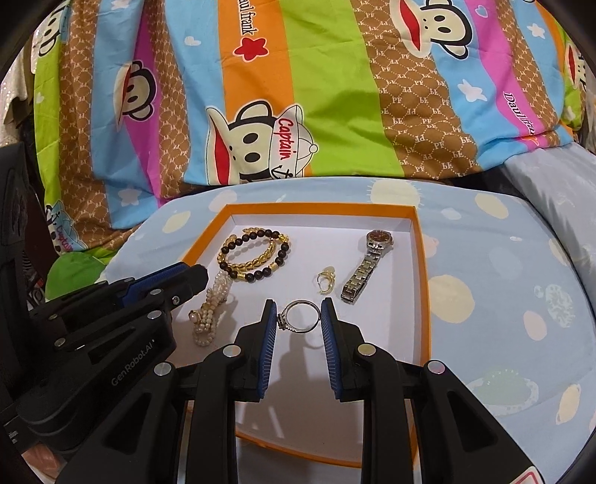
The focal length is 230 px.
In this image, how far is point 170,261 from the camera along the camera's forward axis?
0.831ft

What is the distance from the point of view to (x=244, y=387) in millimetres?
64

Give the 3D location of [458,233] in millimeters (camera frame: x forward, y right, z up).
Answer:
(197, 164, 18)

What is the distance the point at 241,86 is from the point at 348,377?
46.1 centimetres

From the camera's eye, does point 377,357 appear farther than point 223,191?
No

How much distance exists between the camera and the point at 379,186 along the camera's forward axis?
27.1 cm

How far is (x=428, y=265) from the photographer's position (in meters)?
0.18

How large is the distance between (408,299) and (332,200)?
0.15m

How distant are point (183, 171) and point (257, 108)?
0.20 m

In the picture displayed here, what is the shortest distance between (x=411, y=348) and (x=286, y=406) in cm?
9.2

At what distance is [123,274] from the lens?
25.9 centimetres

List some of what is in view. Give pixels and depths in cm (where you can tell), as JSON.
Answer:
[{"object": "gold bangle", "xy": [253, 261]}, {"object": "pearl bracelet", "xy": [211, 313]}, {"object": "orange-rimmed box", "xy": [419, 261], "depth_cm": 16.1}, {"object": "spotted blue cushion", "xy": [484, 283], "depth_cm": 15.0}]

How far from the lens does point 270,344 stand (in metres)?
0.10

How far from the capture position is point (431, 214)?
0.23 meters

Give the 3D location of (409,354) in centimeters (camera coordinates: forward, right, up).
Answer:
(13.1, 7.4, -7.0)

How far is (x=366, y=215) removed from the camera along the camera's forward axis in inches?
8.46

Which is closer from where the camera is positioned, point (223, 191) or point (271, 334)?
point (271, 334)

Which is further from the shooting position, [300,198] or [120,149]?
[120,149]
